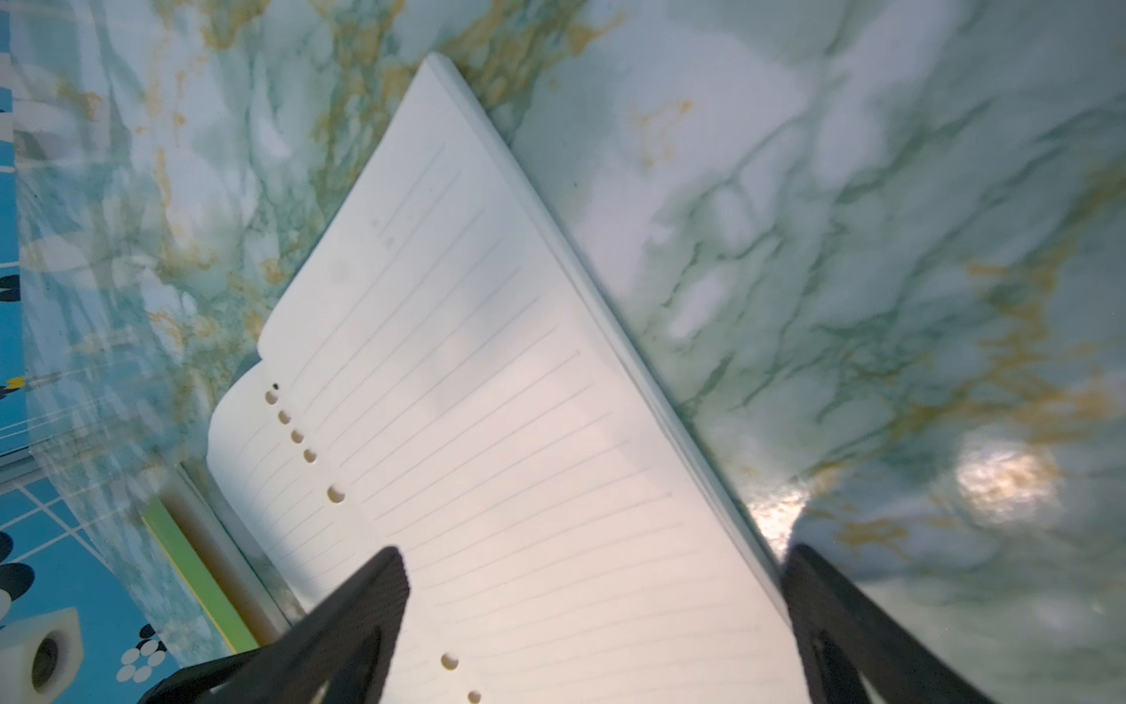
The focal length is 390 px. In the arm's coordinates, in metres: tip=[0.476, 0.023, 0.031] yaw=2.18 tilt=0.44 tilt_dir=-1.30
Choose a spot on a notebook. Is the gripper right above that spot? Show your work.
Notebook: at (451, 419)
Going straight down, the gripper lands at: (612, 509)
Gap right in the picture ≈ -0.056 m
Gap up in the picture ≈ 0.016 m
Picture right, in the arm's axes = (cos(yaw), sin(yaw)) = (cos(2.18), sin(2.18)) = (-0.572, 0.820)
Picture up, in the arm's axes = (-sin(yaw), cos(yaw)) = (-0.820, -0.572)
Move = gap right × picture right + gap up × picture up = -0.056 × (-0.572, 0.820) + 0.016 × (-0.820, -0.572) = (0.019, -0.055) m
New position = tip + move = (0.476, 0.023) + (0.019, -0.055) = (0.495, -0.032) m
Distance to move = √(0.019² + (-0.055)²) = 0.058 m
Lined up (within 0.02 m)? 0.058 ≥ 0.02, so no
